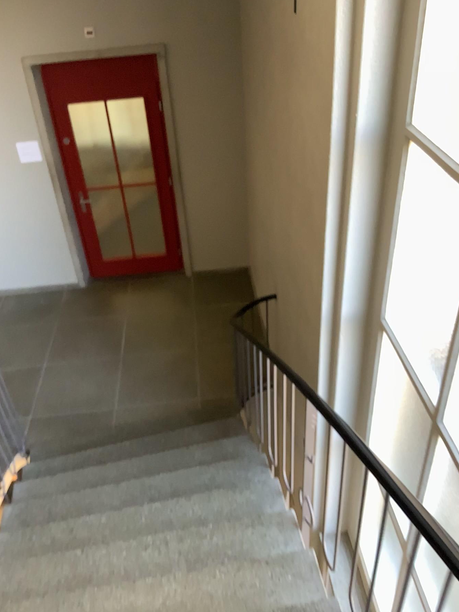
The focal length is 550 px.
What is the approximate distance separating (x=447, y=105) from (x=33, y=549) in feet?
9.07

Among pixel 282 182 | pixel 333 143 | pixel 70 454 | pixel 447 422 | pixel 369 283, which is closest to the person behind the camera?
pixel 447 422

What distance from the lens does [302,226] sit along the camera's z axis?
112 inches

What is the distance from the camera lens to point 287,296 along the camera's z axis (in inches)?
155

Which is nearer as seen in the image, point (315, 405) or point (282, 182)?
point (315, 405)

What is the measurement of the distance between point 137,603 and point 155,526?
22.8 inches

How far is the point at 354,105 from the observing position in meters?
2.11

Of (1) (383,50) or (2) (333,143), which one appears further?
(2) (333,143)

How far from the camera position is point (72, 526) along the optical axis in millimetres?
2988

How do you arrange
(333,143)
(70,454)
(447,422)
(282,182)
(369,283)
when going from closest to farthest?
(447,422) → (333,143) → (369,283) → (282,182) → (70,454)

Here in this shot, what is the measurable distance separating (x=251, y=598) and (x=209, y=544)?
1.43ft

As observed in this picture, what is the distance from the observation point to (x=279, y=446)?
3.25m

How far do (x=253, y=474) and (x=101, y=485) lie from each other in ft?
3.16

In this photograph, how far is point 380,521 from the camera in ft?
7.14

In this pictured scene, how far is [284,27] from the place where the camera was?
3.02 m

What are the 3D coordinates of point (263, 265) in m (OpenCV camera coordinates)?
(0.30, -0.35, 4.79)

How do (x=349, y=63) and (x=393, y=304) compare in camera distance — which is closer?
(x=349, y=63)

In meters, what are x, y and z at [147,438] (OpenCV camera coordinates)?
(-0.61, 0.99, 4.13)

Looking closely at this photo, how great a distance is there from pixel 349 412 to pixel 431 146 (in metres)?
1.67

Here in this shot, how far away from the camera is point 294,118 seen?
272cm

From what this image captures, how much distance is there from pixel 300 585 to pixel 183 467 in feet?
4.47

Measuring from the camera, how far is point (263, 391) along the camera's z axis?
11.0ft

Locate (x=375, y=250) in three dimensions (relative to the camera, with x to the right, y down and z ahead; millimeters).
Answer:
(633, -244, 2419)
